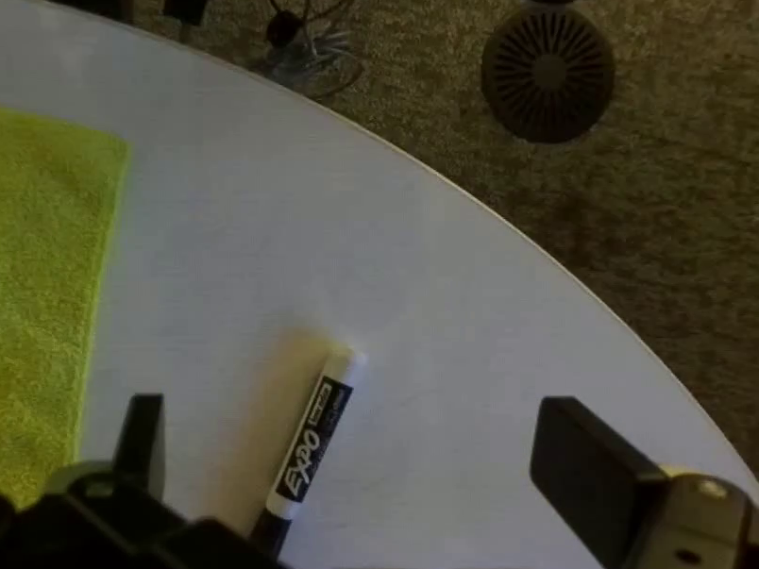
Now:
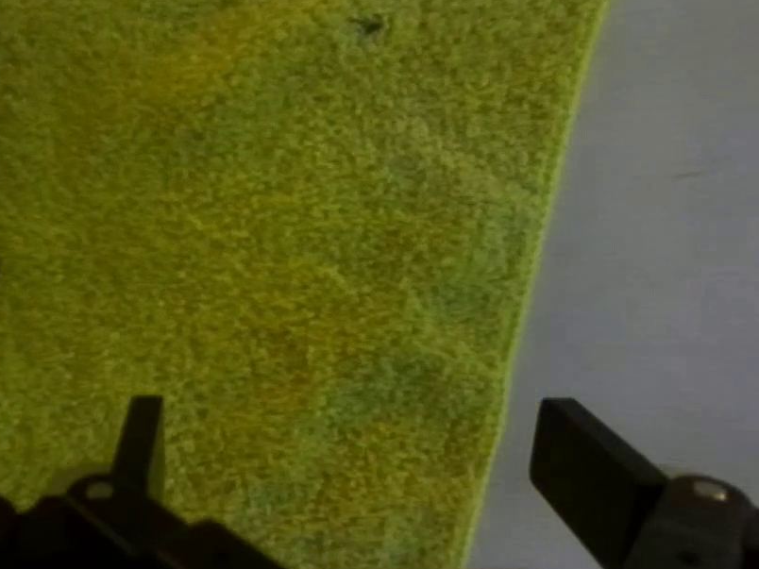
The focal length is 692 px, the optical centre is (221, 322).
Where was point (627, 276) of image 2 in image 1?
[135, 386]
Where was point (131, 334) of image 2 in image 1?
out of view
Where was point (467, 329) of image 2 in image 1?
[49, 417]
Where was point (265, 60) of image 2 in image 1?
out of view
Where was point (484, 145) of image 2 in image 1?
[49, 324]
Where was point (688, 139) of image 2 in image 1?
[157, 316]
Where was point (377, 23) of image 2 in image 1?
out of view
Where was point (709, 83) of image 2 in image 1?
[164, 289]
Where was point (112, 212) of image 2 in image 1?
out of view
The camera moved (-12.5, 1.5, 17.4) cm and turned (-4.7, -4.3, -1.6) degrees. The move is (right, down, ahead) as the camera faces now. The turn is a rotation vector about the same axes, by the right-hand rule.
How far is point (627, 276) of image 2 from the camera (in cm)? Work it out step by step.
Same point in image 1: (135, 386)
Lens distortion: small
Corrected for the turn = (135, 386) rotated by (4.7, 4.3, 1.6) degrees = (187, 327)
Parallax in x = 187 - 627 = -440 px
Pixels from centre = 187 - 221 = -34 px
Depth = (focal length · move right - pixels from centre · move ahead) / parallax = (692 · (-12.5) - (-34) · 17.4) / (-440) = (-8650 - (-591.6)) / (-440) = -8058.4 / (-440) = 18.3 cm
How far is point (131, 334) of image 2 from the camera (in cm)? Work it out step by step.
Same point in image 1: out of view, so can't triangulate
Estimated depth ≈ 17.9 cm
